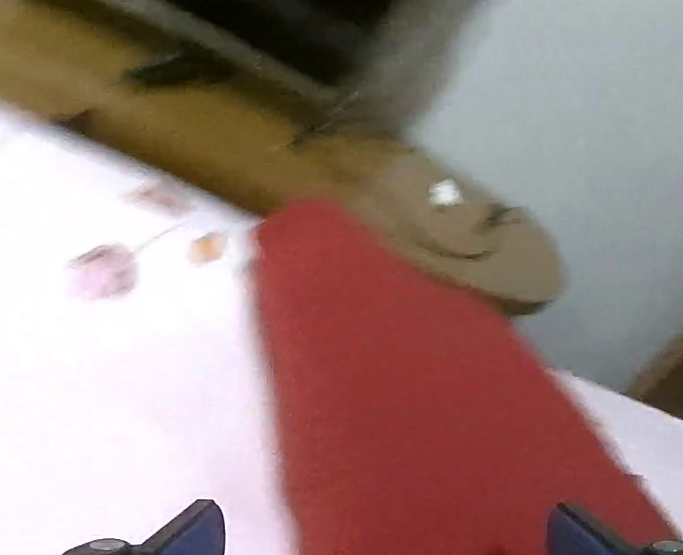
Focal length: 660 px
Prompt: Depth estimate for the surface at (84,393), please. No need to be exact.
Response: ~20 centimetres.

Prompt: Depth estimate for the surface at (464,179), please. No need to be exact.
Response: ~106 centimetres.

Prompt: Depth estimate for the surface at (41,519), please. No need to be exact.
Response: ~15 centimetres.

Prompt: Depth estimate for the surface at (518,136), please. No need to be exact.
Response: ~106 centimetres.

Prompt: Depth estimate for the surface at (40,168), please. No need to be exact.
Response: ~28 centimetres.

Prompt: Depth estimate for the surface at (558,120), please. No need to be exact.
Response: ~105 centimetres.

